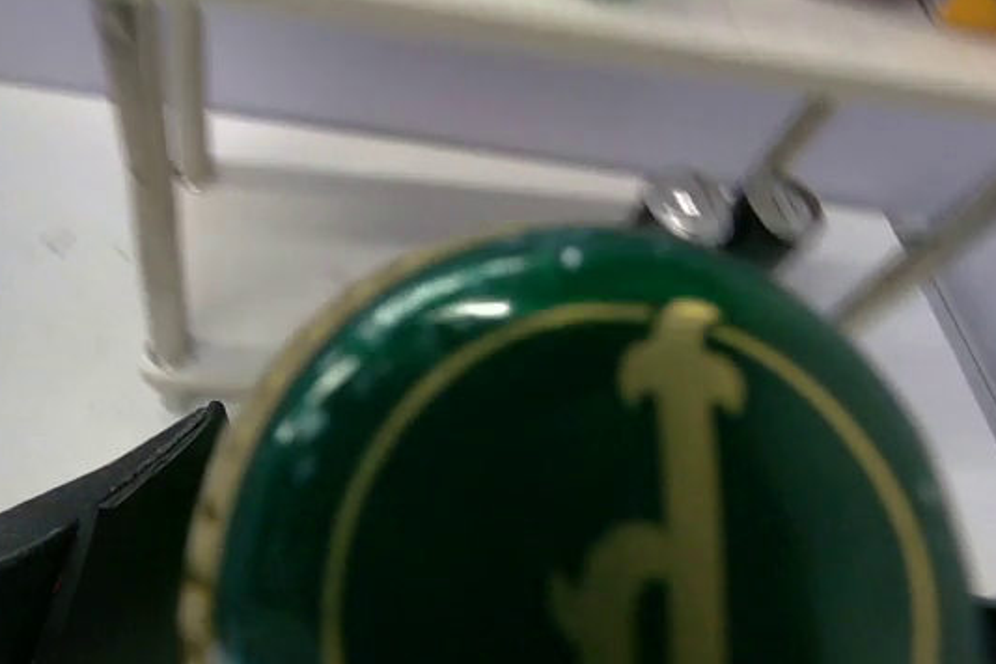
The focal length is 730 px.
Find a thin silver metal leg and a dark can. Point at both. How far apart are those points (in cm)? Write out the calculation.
Thin silver metal leg: at (125, 21), depth ≈ 27.2 cm
Dark can: at (685, 204), depth ≈ 44.6 cm
Offset across the image ≈ 27.2 cm
Depth offset = 44.6 − 27.2 = 17.4 cm
Straight-line distance = √(offset across the image² + depth offset²) = √(27.2² + 17.4²) = 32.3 cm
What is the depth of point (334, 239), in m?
0.56
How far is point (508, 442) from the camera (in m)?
0.07
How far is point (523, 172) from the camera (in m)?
0.74
